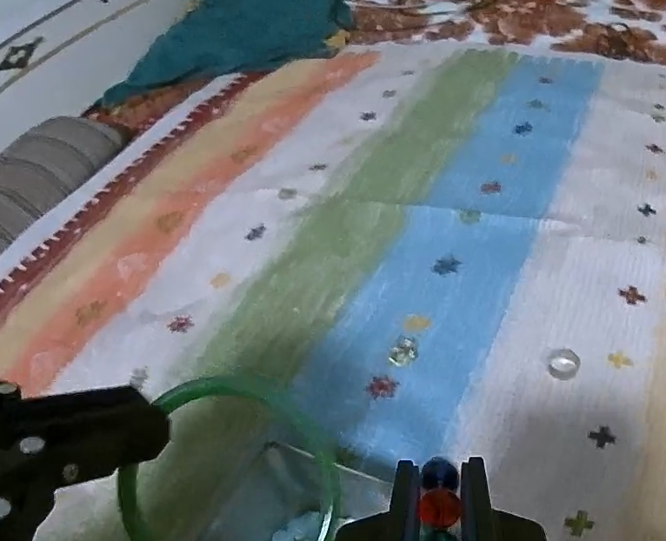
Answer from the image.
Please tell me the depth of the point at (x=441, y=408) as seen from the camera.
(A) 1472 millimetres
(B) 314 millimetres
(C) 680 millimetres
B
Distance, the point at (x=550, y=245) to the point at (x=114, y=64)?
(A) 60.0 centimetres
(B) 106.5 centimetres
B
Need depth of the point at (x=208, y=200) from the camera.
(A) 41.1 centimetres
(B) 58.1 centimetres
B
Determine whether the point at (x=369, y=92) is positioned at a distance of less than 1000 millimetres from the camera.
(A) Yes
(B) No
A
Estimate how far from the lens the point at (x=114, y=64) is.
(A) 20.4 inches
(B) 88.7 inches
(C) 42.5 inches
C
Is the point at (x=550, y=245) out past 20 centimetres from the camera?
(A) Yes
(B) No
A
